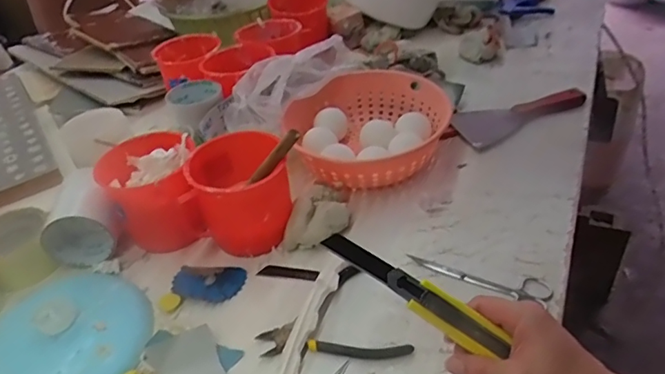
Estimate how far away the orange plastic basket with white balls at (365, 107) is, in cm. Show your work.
Endpoints: (282, 123), (450, 123)
Actual span ≈ 24.2 cm
Span in pixels = 450 - 282 = 168 px
Focal length ≈ 510 px
Depth = focal length × actual span / span in pixels = 510 × 24.2 / 168 = 73.5 cm
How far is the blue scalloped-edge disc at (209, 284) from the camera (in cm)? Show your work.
Endpoints: (171, 282), (244, 284)
Actual span ≈ 8.3 cm
Span in pixels = √((244 - 171)² + (284 - 282)²) = 73 px
Depth = focal length × actual span / span in pixels = 510 × 8.3 / 73 = 58.0 cm
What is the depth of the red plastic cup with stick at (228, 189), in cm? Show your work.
Endpoints: (237, 131), (238, 257)
Actual span ≈ 15.1 cm
Span in pixels = √((238 - 237)² + (257 - 131)²) = 126 px
Depth = focal length × actual span / span in pixels = 510 × 15.1 / 126 = 61.1 cm
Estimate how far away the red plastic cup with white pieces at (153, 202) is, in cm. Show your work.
Endpoints: (131, 137), (163, 253)
Actual span ≈ 15.0 cm
Span in pixels = √((163 - 131)² + (253 - 137)²) = 120 px
Depth = focal length × actual span / span in pixels = 510 × 15.0 / 120 = 63.8 cm
